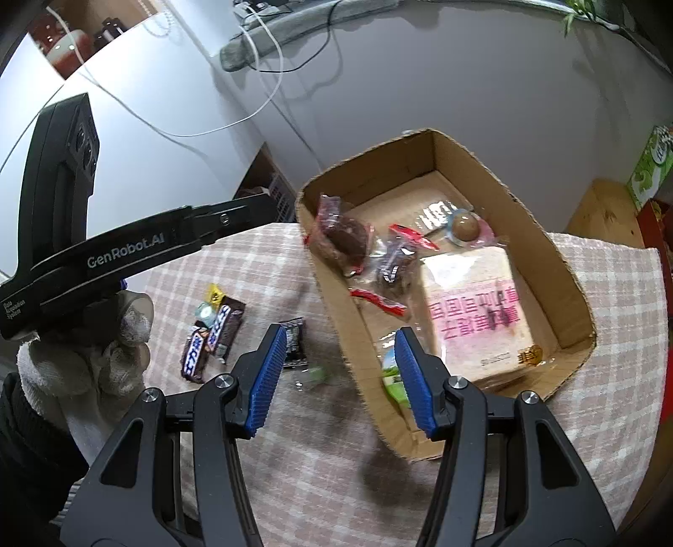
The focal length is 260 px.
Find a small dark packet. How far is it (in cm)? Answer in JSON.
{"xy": [295, 341], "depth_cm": 24.3}
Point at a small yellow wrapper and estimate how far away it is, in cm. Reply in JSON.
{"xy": [215, 293], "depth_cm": 30.7}
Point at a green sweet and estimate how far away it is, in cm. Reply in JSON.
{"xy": [318, 375], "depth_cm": 23.0}
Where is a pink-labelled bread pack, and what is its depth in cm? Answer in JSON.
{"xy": [475, 312], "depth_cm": 16.9}
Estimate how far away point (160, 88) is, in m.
0.346
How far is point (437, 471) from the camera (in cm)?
15.6
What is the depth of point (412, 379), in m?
0.087
